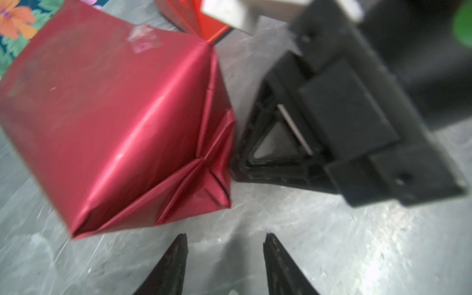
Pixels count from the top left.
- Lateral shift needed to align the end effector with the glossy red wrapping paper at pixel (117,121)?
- My estimate is 6.5cm to the left.
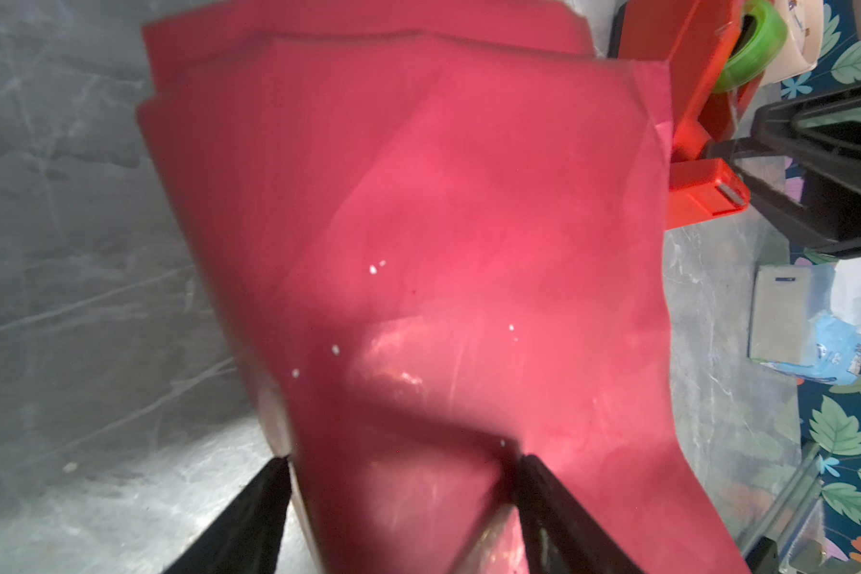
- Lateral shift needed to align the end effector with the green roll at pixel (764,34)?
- My estimate is 21.0cm to the right.
